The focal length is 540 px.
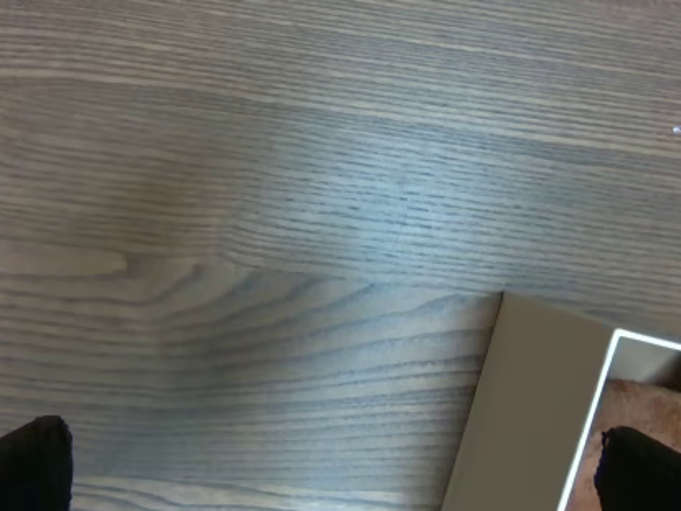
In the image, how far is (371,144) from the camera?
29.2cm

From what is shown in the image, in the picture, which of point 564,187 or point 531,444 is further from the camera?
point 564,187

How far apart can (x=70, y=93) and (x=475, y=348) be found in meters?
0.258

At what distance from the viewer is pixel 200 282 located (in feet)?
0.944

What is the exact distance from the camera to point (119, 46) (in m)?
0.275

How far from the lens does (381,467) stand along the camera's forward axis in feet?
1.003

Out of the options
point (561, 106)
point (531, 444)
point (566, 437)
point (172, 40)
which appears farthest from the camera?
point (561, 106)

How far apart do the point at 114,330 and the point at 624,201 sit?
11.56 inches

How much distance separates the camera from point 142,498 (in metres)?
0.293

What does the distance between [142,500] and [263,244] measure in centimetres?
15.6

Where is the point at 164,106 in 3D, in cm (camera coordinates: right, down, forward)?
(-9.2, -7.8, 27.9)

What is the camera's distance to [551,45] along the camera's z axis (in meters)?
0.297

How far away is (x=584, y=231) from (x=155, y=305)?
24.3 cm

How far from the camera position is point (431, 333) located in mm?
303

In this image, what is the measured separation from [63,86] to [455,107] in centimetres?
20.7

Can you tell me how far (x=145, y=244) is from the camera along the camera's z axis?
28.4cm

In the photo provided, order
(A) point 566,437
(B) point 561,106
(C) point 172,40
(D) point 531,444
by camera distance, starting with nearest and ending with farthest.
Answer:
1. (A) point 566,437
2. (D) point 531,444
3. (C) point 172,40
4. (B) point 561,106

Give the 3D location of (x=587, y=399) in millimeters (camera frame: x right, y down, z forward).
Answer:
(95, 55, 204)

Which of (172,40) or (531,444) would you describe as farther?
(172,40)

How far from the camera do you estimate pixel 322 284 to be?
0.295 metres

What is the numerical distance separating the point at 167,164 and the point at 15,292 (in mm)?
104

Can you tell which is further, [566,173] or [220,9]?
[566,173]

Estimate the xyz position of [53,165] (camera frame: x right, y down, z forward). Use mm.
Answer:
(-149, -47, 276)
